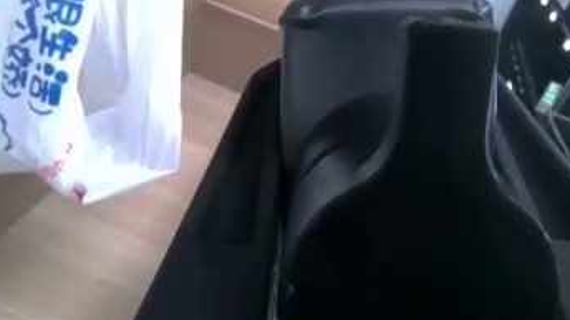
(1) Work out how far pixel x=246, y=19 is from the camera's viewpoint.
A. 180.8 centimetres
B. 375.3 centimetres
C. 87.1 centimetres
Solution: C.
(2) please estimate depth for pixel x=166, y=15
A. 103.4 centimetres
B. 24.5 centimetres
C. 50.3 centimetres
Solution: C.
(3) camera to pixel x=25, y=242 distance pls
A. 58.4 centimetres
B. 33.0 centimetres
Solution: A.
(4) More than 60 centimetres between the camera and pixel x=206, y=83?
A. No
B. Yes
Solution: B.
